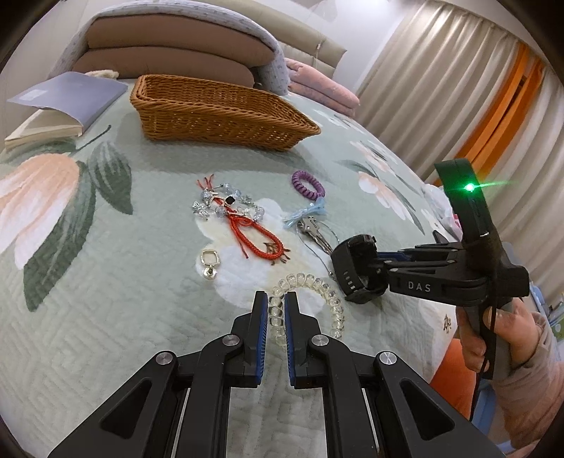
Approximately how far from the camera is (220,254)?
0.554 ft

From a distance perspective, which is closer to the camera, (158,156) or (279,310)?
(279,310)

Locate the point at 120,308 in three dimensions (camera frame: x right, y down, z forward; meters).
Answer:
(-0.099, 0.043, 0.107)

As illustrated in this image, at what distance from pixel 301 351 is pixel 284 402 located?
79 mm

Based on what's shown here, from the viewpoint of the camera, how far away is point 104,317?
0.098m

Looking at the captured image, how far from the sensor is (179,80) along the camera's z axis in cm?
27.9

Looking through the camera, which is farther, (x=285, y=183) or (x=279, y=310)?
(x=285, y=183)

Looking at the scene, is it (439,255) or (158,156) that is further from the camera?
(158,156)

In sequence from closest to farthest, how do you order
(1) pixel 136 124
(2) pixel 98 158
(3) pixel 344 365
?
(3) pixel 344 365 < (2) pixel 98 158 < (1) pixel 136 124

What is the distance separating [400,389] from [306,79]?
1.528m

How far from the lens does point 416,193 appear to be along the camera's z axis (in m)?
0.683

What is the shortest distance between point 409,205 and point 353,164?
0.200m

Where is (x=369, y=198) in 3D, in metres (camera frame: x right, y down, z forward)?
(0.178, -0.082, 0.388)

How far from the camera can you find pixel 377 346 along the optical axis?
172 mm

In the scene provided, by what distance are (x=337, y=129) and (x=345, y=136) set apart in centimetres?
7.8

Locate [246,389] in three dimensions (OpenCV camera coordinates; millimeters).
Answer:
(-19, 92, 112)

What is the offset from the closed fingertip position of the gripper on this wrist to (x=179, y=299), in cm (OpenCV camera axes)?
(-6.5, 0.4, 0.0)

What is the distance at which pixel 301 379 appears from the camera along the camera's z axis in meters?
0.061

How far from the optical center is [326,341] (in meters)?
0.073

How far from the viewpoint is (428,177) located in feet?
4.841

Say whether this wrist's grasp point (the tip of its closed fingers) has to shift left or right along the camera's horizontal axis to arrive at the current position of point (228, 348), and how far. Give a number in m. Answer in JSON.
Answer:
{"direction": "left", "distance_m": 0.017}

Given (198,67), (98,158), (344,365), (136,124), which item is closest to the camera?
(344,365)

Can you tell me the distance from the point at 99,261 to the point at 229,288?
10.1 cm

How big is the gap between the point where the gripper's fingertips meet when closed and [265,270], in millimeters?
49

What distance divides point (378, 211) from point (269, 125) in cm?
24.2

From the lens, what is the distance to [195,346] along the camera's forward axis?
0.381ft

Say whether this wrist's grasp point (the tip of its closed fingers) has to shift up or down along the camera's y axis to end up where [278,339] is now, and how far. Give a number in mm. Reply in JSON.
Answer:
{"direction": "down", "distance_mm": 31}
